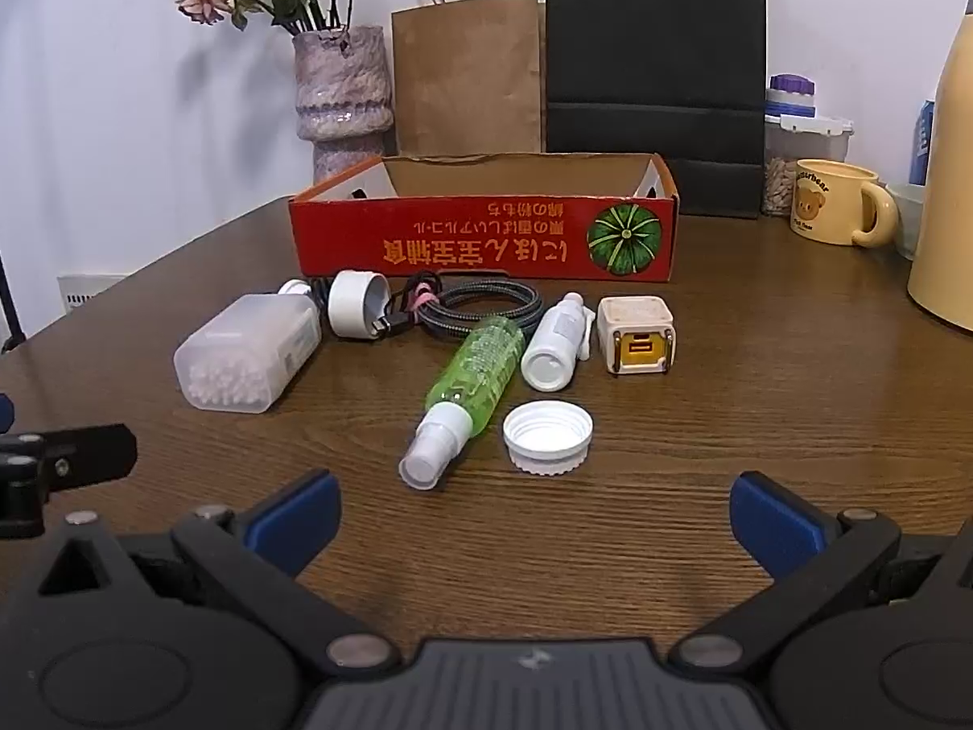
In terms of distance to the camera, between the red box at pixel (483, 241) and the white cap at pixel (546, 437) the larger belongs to the red box.
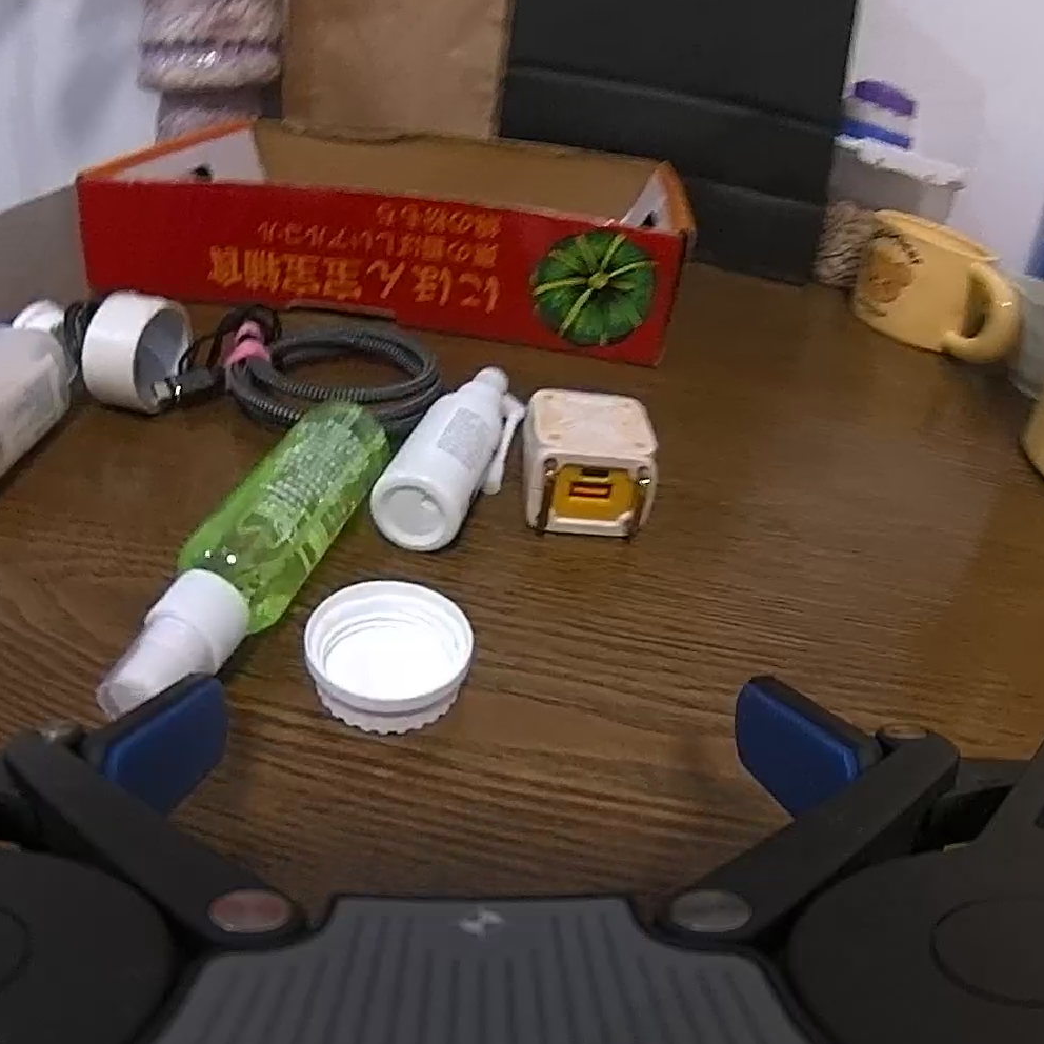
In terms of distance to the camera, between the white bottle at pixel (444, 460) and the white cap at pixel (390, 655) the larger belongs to the white bottle.
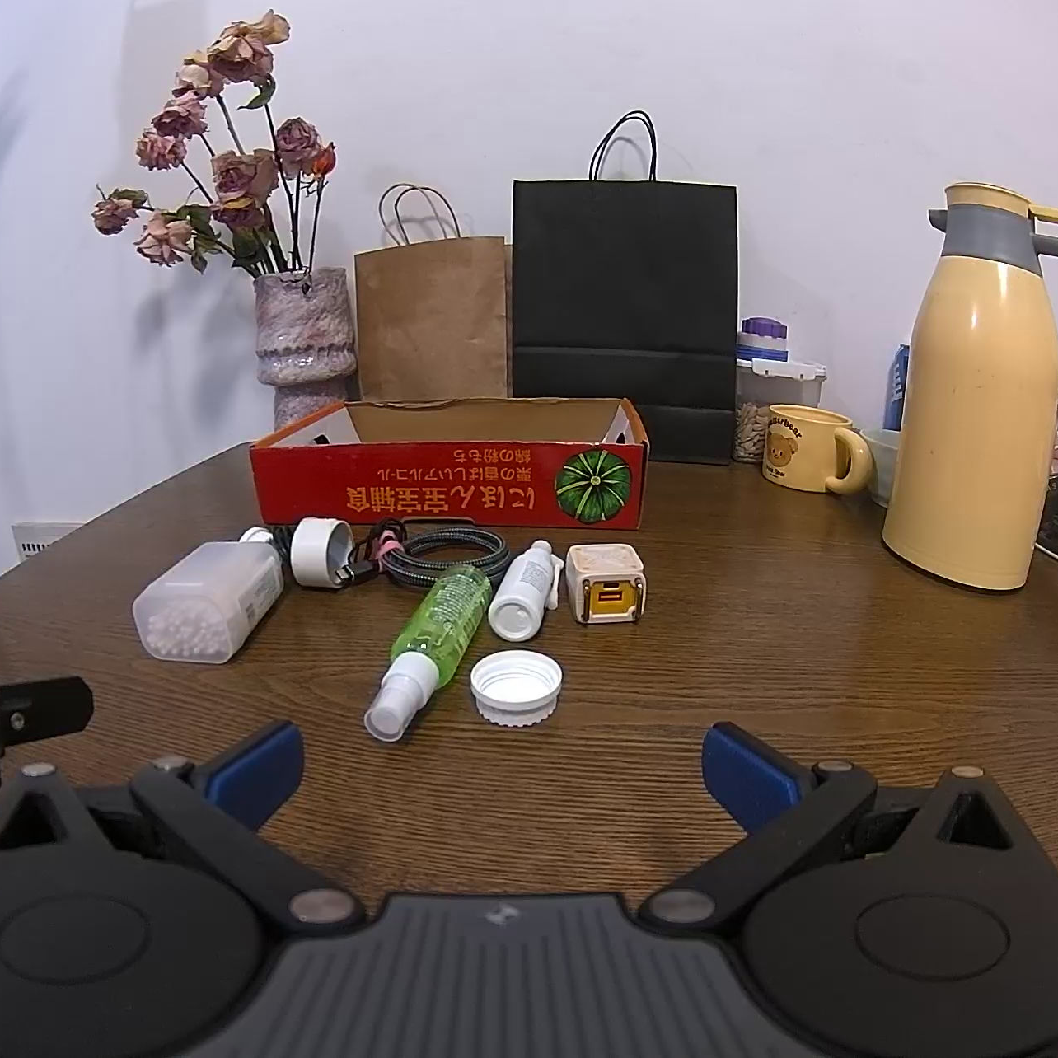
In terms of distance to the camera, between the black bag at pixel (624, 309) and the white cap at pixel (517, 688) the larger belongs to the black bag.
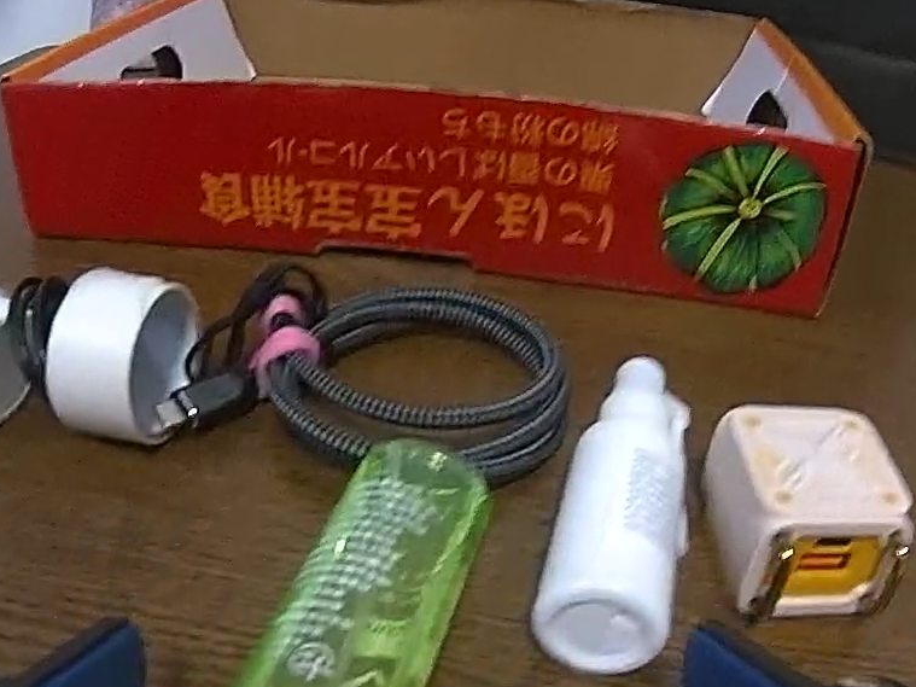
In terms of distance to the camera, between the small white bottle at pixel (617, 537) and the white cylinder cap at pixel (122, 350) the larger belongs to the white cylinder cap.
